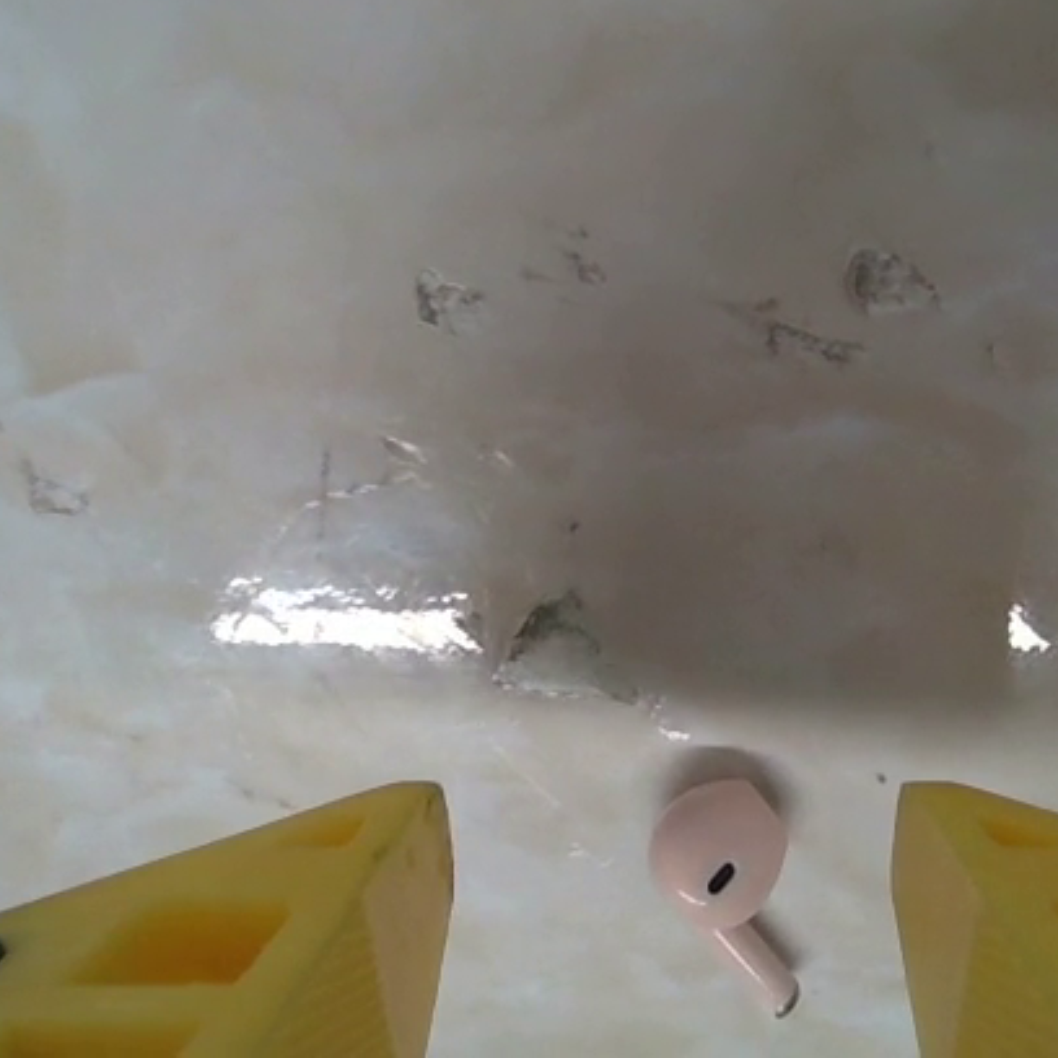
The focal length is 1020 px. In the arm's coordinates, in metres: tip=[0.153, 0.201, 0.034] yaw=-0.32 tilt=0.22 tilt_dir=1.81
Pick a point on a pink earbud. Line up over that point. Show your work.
Pink earbud: pixel (722, 838)
Spot straight below the gripper: (699, 687)
Error right in the image ≈ 0.003 m
Error up in the image ≈ -0.019 m
Image right, in the arm's axes = (cos(yaw), sin(yaw)) = (cos(-0.32), sin(-0.32)) = (0.949, -0.315)
Image up, in the arm's axes = (-sin(yaw), cos(yaw)) = (0.315, 0.949)
Move = error right × image right + error up × image up = 0.003 × (0.949, -0.315) + (-0.019) × (0.315, 0.949) = (-0.003, -0.019) m
New position = tip + move = (0.153, 0.201) + (-0.003, -0.019) = (0.150, 0.182) m
Distance to move = √((-0.003)² + (-0.019)²) = 0.019 m
Lined up before moving (within 0.02 m)? 0.019 < 0.02, so yes
